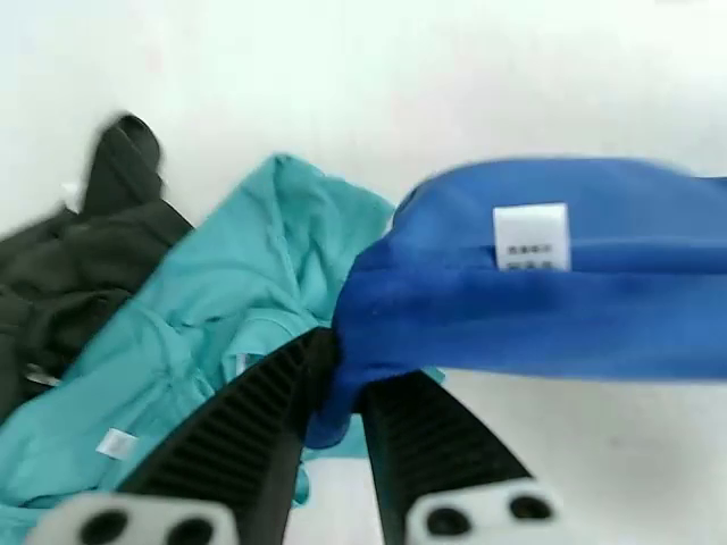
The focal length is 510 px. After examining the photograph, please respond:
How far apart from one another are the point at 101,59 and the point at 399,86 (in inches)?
7.45

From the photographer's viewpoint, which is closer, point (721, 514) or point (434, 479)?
point (434, 479)

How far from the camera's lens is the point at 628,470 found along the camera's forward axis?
0.895ft

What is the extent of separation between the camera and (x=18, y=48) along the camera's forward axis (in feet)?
1.09

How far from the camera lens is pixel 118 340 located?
0.934 ft

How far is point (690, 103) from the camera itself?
26.6 cm

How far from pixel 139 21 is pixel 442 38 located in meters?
0.19

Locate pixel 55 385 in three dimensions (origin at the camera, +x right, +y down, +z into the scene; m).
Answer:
(-0.172, 0.063, 0.287)

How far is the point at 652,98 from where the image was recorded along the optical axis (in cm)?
26.9

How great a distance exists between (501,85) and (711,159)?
0.374 ft

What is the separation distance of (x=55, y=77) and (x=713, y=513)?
45.9 centimetres

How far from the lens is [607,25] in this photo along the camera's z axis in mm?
272

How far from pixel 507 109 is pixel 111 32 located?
24.7 cm

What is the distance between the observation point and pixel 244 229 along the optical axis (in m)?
0.29

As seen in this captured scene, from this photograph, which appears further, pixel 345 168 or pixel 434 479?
pixel 345 168

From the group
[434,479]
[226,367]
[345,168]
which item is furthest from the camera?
[345,168]

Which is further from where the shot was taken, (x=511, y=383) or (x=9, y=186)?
(x=9, y=186)

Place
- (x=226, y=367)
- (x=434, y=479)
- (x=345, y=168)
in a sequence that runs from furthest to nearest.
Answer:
(x=345, y=168), (x=226, y=367), (x=434, y=479)

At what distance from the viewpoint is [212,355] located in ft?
0.93

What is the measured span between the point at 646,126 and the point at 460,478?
0.25 meters

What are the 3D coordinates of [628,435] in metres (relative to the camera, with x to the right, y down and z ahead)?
(0.140, 0.086, 0.273)

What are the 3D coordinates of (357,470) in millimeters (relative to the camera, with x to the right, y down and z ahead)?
(-4, 114, 297)

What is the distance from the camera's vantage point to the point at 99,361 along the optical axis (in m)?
0.28
